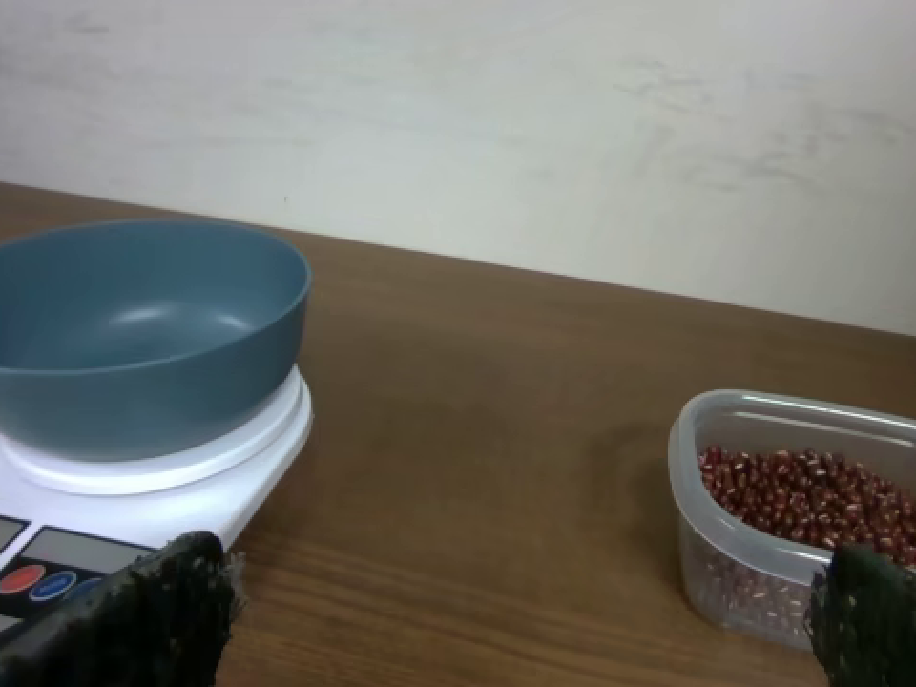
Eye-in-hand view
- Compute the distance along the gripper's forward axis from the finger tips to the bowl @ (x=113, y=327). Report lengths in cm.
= 26
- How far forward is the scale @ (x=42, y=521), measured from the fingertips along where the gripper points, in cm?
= 14
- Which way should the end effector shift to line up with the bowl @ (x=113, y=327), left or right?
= left
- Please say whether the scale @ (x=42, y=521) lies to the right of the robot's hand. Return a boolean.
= False
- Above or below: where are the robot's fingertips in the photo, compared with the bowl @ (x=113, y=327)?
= Below
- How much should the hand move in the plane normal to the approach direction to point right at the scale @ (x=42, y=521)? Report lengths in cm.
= left by 22 and down by 11
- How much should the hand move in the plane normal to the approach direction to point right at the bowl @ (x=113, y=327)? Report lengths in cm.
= left by 25 and down by 7
